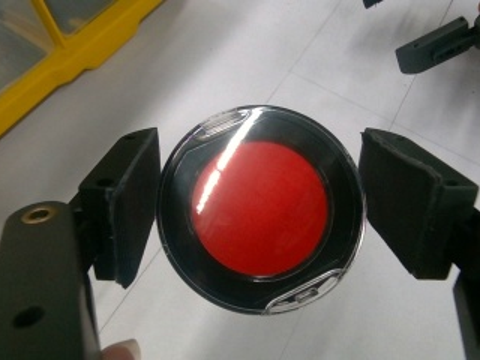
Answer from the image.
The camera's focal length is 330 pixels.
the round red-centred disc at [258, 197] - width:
4 cm
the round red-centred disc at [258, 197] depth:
9 cm
